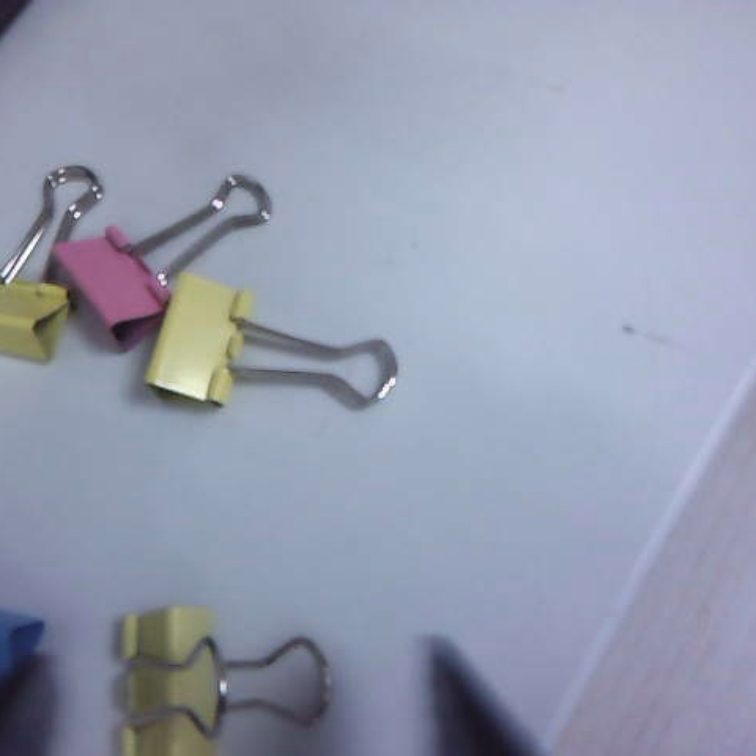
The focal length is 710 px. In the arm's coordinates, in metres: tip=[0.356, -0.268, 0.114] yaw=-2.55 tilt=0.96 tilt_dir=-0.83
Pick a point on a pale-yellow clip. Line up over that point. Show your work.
Pale-yellow clip: pixel (170, 693)
Spot straight below the gripper: (292, 678)
Offset right in the picture: about -0.021 m
Offset up in the picture: about -0.003 m
Picture right, in the arm's axes = (cos(yaw), sin(yaw)) = (cos(-2.55), sin(-2.55)) = (-0.830, -0.558)
Picture up, in the arm's axes = (-sin(yaw), cos(yaw)) = (0.558, -0.830)
Move = offset right * picture right + offset up * picture up = -0.021 * (-0.830, -0.558) + (-0.003) * (0.558, -0.830) = (0.016, 0.014) m
New position = tip + move = (0.356, -0.268) + (0.016, 0.014) = (0.372, -0.254) m
Distance to move = sqrt(0.016^2 + 0.014^2) = 0.021 m
Already lined up (within 0.02 m)? 0.021 >= 0.02, so no
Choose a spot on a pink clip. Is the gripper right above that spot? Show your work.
Pink clip: pixel (109, 284)
Spot straight below the gripper: (292, 678)
Offset right in the picture: about -0.038 m
Offset up in the picture: about 0.075 m
Picture right, in the arm's axes = (cos(yaw), sin(yaw)) = (cos(-2.55), sin(-2.55)) = (-0.830, -0.558)
Picture up, in the arm's axes = (-sin(yaw), cos(yaw)) = (0.558, -0.830)
Move = offset right * picture right + offset up * picture up = -0.038 * (-0.830, -0.558) + 0.075 * (0.558, -0.830) = (0.073, -0.041) m
New position = tip + move = (0.356, -0.268) + (0.073, -0.041) = (0.429, -0.309) m
Distance to move = sqrt(0.073^2 + (-0.041)^2) = 0.084 m
Lined up (within 0.02 m)? 0.084 >= 0.02, so no
